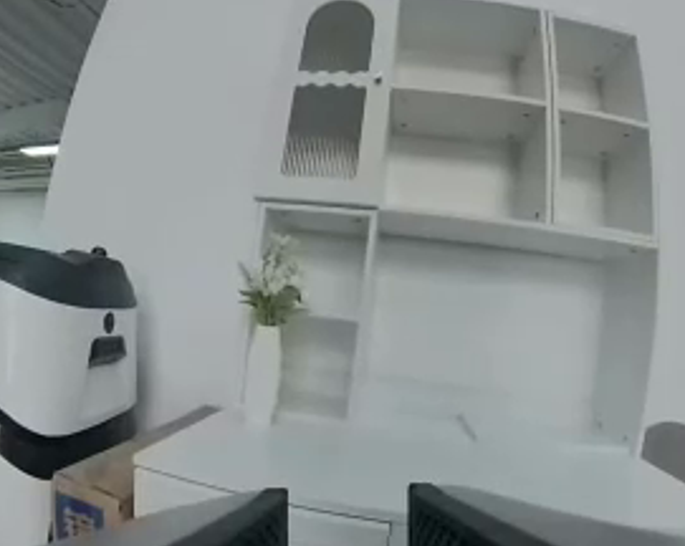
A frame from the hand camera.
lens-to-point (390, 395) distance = 1.050m.
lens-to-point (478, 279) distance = 1.064m.
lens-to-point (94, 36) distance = 1.440m.
